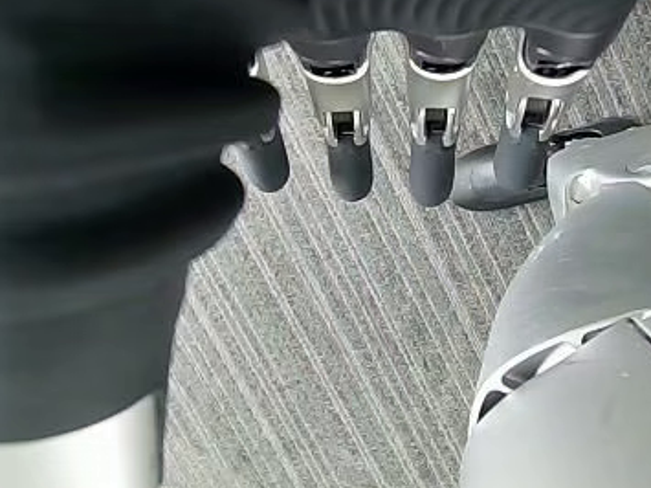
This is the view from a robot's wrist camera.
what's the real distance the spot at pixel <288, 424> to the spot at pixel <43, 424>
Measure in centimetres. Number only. 74.8
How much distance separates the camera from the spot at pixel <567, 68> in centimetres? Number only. 12.6
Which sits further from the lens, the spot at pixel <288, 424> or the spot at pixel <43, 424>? spot at pixel <288, 424>
